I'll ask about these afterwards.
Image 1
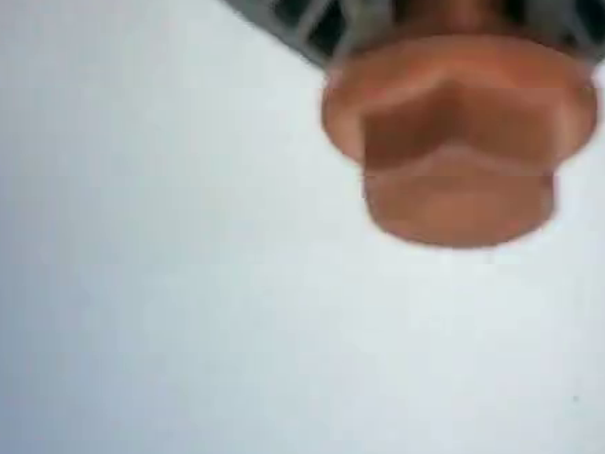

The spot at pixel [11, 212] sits 18.1 cm from the camera.
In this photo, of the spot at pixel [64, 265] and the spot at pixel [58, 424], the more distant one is the spot at pixel [58, 424].
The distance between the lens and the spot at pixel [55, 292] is 19.4 cm.
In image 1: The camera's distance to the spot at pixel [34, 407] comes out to 21.5 cm.
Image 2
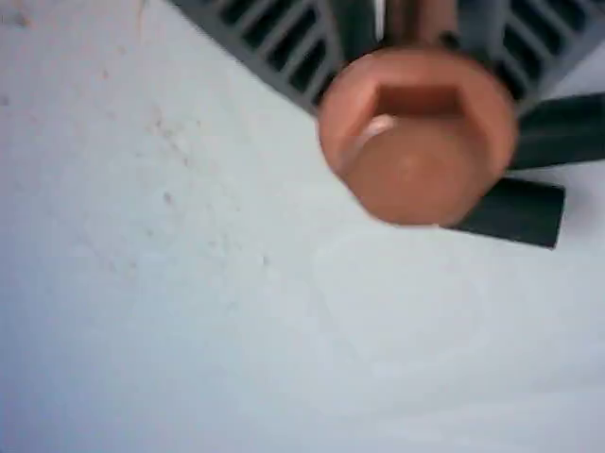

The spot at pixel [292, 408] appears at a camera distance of 21.2 cm.
